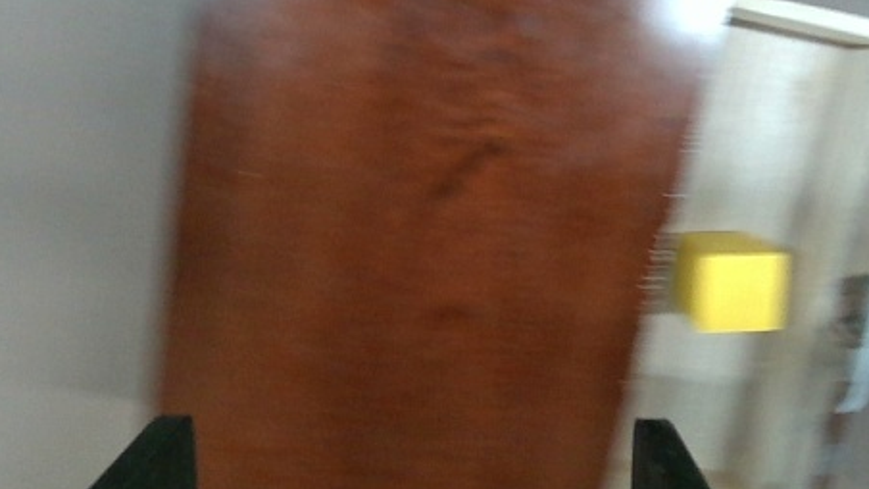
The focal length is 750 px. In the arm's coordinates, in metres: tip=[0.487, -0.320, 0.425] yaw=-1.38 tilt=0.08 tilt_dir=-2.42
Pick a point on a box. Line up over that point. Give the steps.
Box: pixel (418, 206)
Where the gripper would land: (422, 231)
Offset right in the picture ≈ -0.002 m
Offset up in the picture ≈ 0.014 m
Picture right, in the arm's axes = (cos(yaw), sin(yaw)) = (cos(-1.38), sin(-1.38)) = (0.190, -0.982)
Picture up, in the arm's axes = (-sin(yaw), cos(yaw)) = (0.982, 0.190)
Move = offset right × picture right + offset up × picture up = -0.002 × (0.190, -0.982) + 0.014 × (0.982, 0.190) = (0.013, 0.005) m
New position = tip + move = (0.487, -0.320) + (0.013, 0.005) = (0.500, -0.315) m
Distance to move = √(0.013² + 0.005²) = 0.014 m
Lined up already (within 0.02 m)? 0.014 < 0.02, so yes
